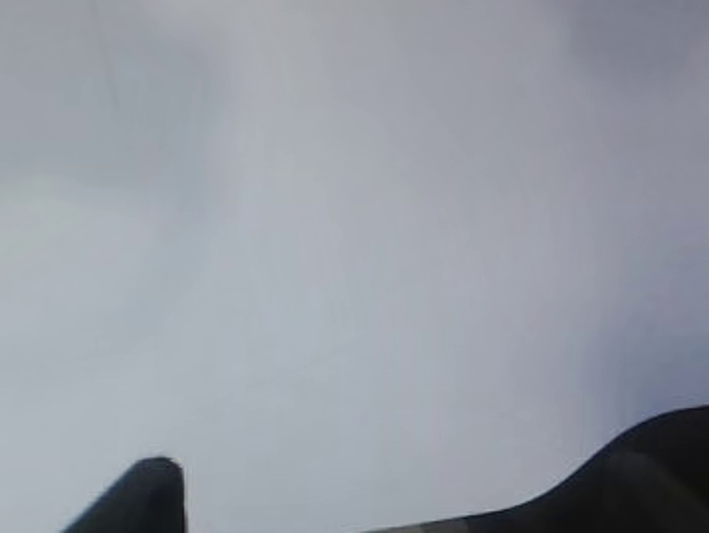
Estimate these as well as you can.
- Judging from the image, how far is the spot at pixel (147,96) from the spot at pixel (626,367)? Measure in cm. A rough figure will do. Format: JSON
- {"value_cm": 18}
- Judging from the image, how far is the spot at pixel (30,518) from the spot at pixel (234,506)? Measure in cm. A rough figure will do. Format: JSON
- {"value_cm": 6}
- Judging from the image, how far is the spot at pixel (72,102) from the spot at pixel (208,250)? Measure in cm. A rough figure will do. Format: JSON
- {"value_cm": 6}
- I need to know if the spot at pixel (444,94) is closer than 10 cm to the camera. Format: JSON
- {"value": false}
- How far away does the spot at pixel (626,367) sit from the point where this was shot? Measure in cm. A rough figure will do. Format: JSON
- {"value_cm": 32}
